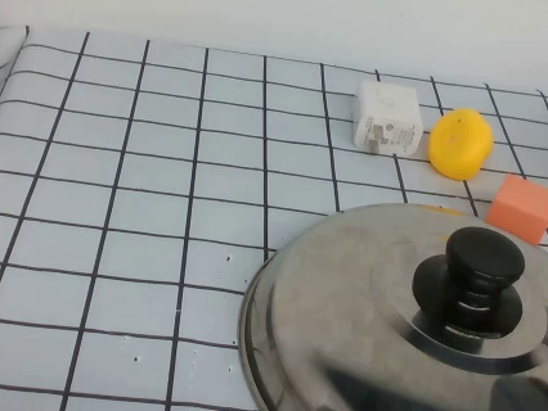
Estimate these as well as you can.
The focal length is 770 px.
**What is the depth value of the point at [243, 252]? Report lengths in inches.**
18.1 inches.

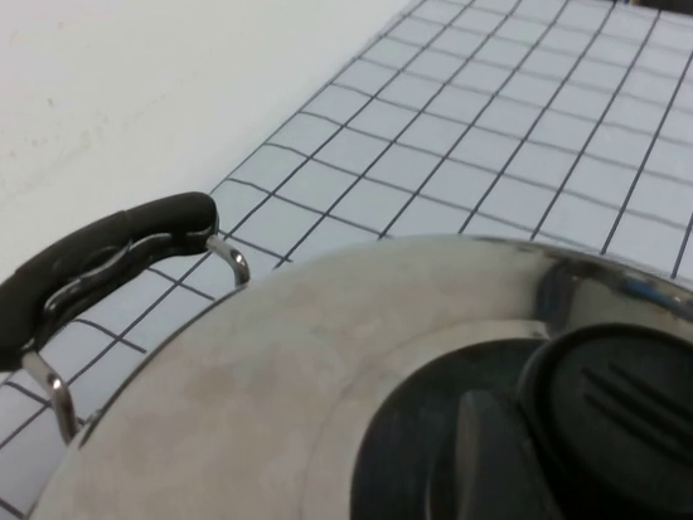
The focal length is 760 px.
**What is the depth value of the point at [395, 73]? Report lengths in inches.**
28.0 inches.

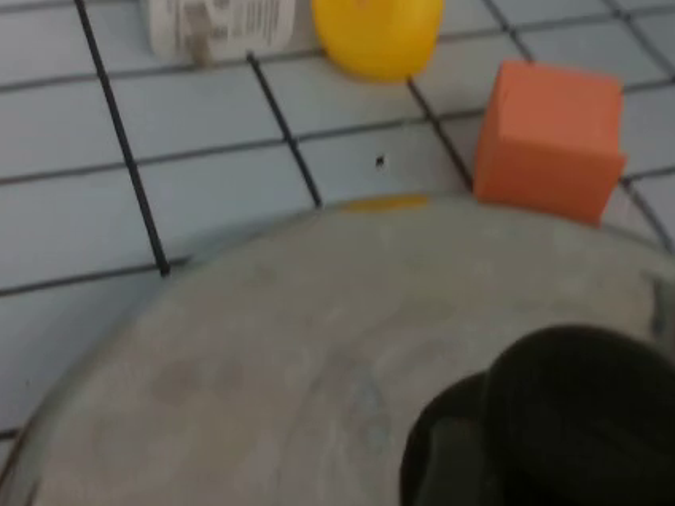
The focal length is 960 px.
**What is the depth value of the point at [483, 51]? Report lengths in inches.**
13.5 inches.

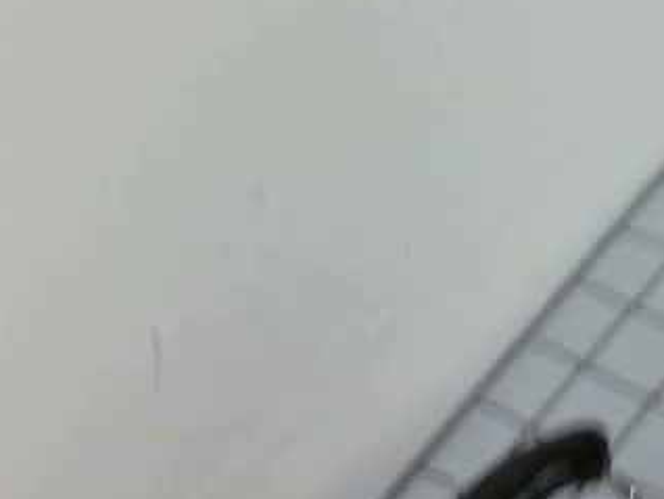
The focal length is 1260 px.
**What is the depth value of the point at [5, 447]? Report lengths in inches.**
17.0 inches.

